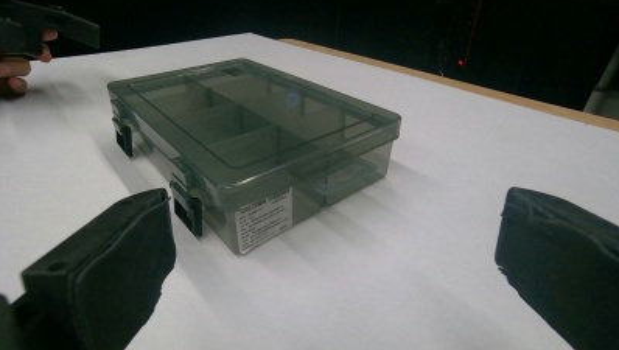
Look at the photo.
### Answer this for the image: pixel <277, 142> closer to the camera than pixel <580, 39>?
Yes

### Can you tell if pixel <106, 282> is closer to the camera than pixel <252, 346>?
Yes

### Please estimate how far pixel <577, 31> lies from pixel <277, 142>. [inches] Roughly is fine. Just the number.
67

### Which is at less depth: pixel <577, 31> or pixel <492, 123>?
pixel <492, 123>

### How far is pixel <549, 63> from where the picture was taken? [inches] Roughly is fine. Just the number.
58

